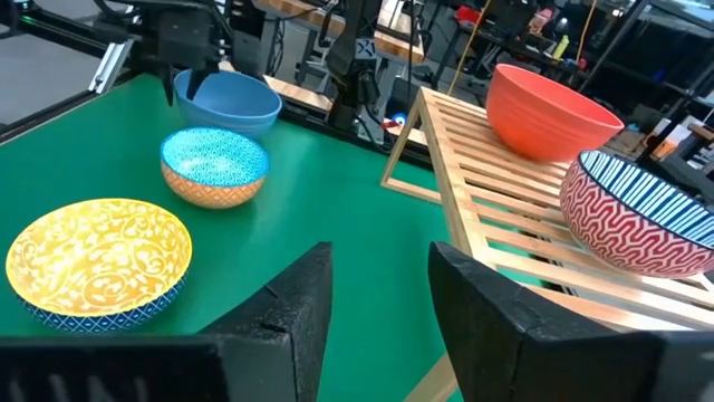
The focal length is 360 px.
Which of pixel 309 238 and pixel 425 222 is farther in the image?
pixel 425 222

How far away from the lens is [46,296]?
0.914 feet

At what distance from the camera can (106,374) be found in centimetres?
3.4

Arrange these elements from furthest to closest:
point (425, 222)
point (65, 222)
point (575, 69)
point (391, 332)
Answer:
1. point (575, 69)
2. point (425, 222)
3. point (391, 332)
4. point (65, 222)

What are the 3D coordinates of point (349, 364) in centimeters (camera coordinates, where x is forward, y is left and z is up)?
(33.8, 0.5, -15.1)

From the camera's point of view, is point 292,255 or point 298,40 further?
point 298,40

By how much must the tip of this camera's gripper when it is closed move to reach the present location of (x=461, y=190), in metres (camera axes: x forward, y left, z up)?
(0.202, -0.080, 0.028)

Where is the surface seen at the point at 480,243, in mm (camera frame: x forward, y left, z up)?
(257, -88, -30)

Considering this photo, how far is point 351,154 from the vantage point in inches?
25.86

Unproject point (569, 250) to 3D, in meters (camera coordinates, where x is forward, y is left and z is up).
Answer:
(0.286, -0.169, -0.039)

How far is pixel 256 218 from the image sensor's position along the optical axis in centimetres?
44.8

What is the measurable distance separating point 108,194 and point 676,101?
5105 mm

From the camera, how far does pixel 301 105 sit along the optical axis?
0.713 meters

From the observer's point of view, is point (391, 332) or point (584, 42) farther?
point (584, 42)

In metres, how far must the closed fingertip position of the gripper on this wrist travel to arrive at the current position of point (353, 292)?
0.310

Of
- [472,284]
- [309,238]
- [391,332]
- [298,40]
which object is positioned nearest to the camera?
[472,284]

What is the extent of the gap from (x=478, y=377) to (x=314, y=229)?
0.399 meters

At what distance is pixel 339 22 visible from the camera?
5.073 feet

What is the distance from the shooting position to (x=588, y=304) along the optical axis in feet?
0.789

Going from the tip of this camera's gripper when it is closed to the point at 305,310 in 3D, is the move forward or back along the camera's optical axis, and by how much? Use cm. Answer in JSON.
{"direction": "back", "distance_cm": 4.3}

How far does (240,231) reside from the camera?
423 mm

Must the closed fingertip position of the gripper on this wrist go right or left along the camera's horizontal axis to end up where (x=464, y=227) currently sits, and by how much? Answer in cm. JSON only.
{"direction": "right", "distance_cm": 7.0}

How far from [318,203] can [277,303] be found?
0.448 metres

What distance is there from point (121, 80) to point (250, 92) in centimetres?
22.6

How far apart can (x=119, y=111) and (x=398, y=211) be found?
1.445ft

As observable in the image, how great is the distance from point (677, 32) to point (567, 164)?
4.821 meters

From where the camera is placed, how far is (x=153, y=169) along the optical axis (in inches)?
18.03
